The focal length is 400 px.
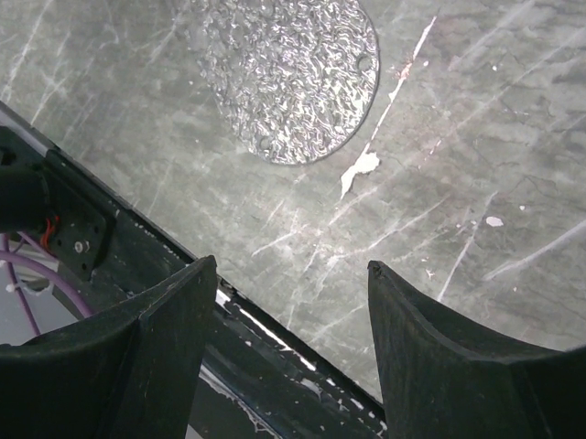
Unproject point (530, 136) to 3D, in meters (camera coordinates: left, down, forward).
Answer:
(-0.123, -0.043, 0.201)

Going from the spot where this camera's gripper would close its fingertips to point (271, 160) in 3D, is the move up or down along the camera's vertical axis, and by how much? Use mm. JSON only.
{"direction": "up", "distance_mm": 59}

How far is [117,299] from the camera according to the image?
35.5 cm

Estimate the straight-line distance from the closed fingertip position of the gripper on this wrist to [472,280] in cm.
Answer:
12.5

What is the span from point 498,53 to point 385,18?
0.067 metres

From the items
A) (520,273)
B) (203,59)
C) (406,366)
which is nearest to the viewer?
(406,366)

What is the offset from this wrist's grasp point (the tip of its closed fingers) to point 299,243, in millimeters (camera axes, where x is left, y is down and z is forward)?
(-6, -1, 122)

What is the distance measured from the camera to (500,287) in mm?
214

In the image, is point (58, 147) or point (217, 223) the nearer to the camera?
point (217, 223)

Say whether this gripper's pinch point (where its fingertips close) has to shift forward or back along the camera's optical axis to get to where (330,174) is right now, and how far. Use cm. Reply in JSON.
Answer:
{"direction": "forward", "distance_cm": 10.6}

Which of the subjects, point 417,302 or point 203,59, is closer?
point 417,302

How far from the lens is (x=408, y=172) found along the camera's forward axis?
232 mm

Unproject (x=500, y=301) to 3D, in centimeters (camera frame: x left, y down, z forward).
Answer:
(-11.4, 4.5, 21.4)

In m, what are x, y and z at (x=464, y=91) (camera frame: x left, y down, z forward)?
(-0.095, -0.070, 0.215)

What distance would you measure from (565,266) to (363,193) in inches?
4.50

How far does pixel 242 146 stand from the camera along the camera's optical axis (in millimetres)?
287

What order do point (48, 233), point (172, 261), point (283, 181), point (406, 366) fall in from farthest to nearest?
1. point (48, 233)
2. point (172, 261)
3. point (283, 181)
4. point (406, 366)

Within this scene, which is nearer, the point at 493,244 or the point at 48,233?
the point at 493,244

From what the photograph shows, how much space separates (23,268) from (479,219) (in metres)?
0.434

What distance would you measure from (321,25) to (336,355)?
8.47 inches

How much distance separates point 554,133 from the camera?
0.644 feet

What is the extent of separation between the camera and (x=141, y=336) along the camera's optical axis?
83 mm

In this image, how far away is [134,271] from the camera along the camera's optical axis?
1.147 feet

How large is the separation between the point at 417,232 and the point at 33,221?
1.124ft

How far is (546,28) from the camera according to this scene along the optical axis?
7.65 inches

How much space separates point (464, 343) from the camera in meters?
0.071

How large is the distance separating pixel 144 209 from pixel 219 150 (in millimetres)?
94
